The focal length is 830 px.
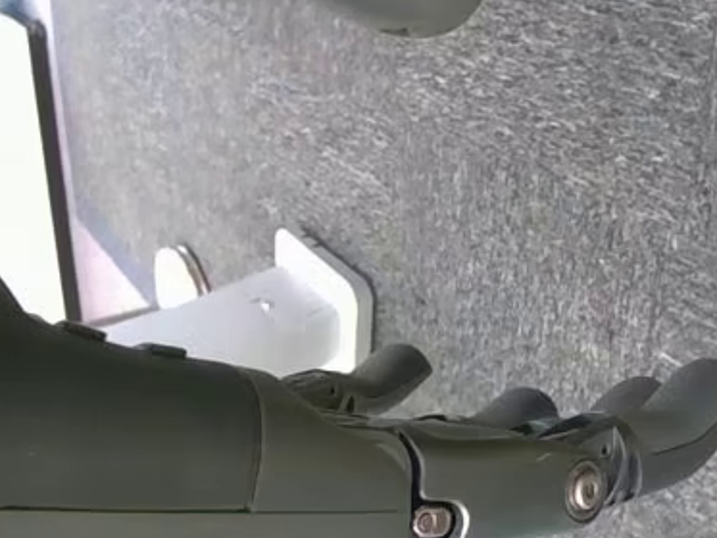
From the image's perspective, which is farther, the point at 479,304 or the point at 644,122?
the point at 479,304

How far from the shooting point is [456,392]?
950 mm

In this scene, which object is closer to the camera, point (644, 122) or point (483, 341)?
point (644, 122)

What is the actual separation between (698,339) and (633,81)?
21.2 cm

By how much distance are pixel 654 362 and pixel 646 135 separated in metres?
0.190

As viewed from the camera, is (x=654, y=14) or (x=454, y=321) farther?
(x=454, y=321)

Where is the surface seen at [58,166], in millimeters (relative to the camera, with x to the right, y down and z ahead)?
(-855, -302, 2601)

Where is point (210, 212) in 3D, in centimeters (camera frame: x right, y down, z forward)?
(-25.7, -10.3, 156.9)

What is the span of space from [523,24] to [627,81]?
0.446ft

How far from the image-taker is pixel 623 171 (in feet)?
2.171

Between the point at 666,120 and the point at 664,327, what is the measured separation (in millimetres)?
170

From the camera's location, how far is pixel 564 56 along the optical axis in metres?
0.698

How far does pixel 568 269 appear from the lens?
0.742 meters

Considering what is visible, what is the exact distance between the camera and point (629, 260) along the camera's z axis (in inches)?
26.54

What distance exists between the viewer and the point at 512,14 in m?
0.746

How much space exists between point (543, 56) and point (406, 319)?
403mm

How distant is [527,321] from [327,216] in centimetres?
42.3

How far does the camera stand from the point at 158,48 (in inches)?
65.20

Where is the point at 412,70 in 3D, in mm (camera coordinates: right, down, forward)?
(62, -218, 908)

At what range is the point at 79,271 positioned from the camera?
2705 mm

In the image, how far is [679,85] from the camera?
59.2 centimetres
